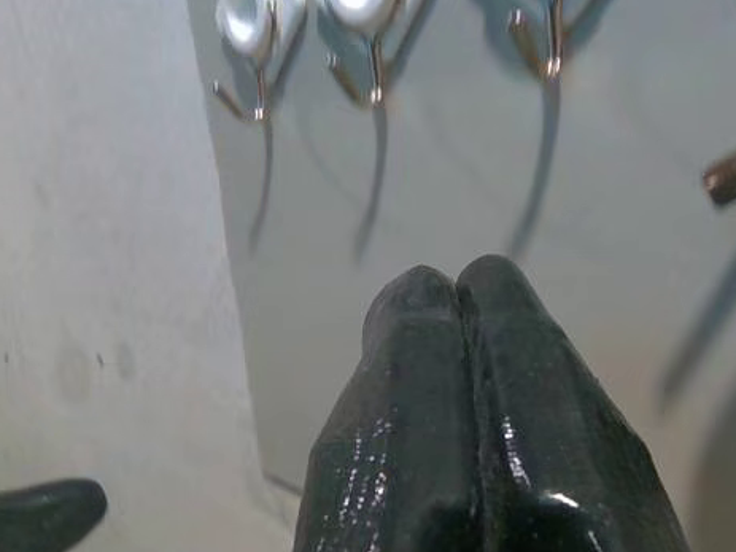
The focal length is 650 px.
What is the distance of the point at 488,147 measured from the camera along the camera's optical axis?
189 mm

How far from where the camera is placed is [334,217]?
0.247 meters

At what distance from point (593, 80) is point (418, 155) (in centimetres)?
6.5

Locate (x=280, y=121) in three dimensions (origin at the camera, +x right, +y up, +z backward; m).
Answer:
(-0.034, 0.061, -0.259)

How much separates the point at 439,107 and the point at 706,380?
107 millimetres

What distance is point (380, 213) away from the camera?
0.229m

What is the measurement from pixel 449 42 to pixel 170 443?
1.064ft

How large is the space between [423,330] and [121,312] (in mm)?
393

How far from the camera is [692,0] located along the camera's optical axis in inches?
5.45

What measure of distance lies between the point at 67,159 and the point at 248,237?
20.5 cm

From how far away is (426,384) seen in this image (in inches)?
2.63

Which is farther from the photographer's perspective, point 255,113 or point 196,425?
point 196,425

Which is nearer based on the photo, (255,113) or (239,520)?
(255,113)

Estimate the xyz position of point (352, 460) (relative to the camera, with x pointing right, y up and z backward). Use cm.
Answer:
(-0.1, -1.7, -6.1)

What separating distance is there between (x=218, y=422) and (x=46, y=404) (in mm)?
321

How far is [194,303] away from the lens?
35.4 centimetres

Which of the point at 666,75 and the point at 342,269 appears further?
the point at 342,269

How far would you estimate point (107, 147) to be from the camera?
15.33 inches

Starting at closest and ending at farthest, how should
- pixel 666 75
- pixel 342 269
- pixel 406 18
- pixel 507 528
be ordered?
1. pixel 507 528
2. pixel 666 75
3. pixel 406 18
4. pixel 342 269

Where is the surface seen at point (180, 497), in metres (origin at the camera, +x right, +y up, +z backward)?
(-0.119, -0.140, -0.431)

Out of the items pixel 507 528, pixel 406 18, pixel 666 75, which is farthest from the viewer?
pixel 406 18

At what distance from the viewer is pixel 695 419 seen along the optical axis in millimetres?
161

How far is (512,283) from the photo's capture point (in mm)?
88
